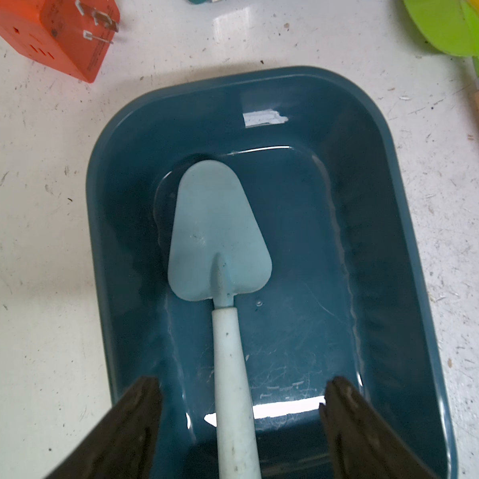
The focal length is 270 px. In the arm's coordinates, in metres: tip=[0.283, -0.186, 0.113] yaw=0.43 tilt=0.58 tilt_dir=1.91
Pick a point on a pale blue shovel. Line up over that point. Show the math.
Pale blue shovel: at (219, 236)
Going straight down, the gripper lands at: (235, 333)
Error right in the picture: about -0.011 m
Error up in the picture: about 0.062 m
Picture right, in the arm's axes = (cos(yaw), sin(yaw)) = (cos(0.43), sin(0.43)) = (0.909, 0.417)
Picture up, in the arm's axes = (-sin(yaw), cos(yaw)) = (-0.417, 0.909)
Move = error right * picture right + error up * picture up = -0.011 * (0.909, 0.417) + 0.062 * (-0.417, 0.909) = (-0.036, 0.052) m
New position = tip + move = (0.283, -0.186) + (-0.036, 0.052) = (0.247, -0.134) m
Length of the move = sqrt((-0.036)^2 + 0.052^2) = 0.063 m
Lined up before moving (within 0.02 m)? 0.063 >= 0.02, so no
